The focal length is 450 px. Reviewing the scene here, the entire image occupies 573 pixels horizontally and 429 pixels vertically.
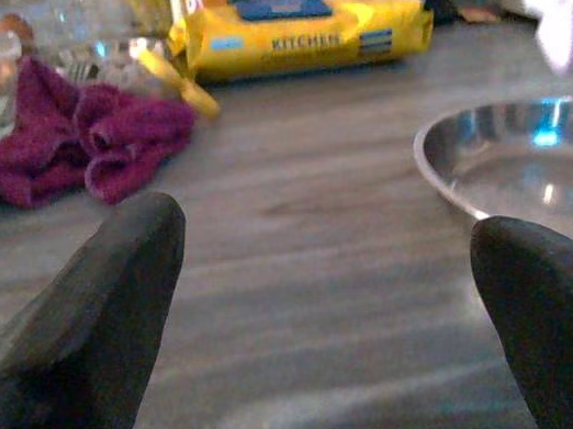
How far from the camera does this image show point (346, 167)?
0.27 metres

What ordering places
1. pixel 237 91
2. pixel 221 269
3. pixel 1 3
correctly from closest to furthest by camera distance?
pixel 221 269
pixel 237 91
pixel 1 3

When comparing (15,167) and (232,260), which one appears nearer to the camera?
(232,260)

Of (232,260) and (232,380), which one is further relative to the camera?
(232,260)

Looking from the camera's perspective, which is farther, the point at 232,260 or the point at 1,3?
the point at 1,3

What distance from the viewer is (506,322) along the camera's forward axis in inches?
3.34

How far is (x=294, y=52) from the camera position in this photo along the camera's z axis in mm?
394

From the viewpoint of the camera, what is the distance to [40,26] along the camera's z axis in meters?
0.61

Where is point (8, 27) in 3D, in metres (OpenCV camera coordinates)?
(-0.368, -0.247, 0.578)

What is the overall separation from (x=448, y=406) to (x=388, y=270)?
0.06m

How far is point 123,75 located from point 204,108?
10.2cm

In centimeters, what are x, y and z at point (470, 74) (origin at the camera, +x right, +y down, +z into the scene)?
(17.1, -13.1, 39.8)

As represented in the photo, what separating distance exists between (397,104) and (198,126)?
15.9 cm

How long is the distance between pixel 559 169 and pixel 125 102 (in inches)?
10.74

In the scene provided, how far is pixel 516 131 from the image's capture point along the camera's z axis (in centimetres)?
24.1

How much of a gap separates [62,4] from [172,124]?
1.552 ft

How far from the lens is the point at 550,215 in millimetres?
200

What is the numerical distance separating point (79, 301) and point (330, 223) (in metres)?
0.17

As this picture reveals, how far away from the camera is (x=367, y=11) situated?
1.335 ft

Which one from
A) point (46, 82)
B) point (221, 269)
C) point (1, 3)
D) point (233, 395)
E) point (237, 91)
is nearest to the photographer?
point (233, 395)

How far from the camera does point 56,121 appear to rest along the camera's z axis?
0.28 m

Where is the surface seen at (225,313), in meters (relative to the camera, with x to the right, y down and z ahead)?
(-0.024, 0.039, 0.177)

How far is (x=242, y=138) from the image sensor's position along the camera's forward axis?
1.037 ft
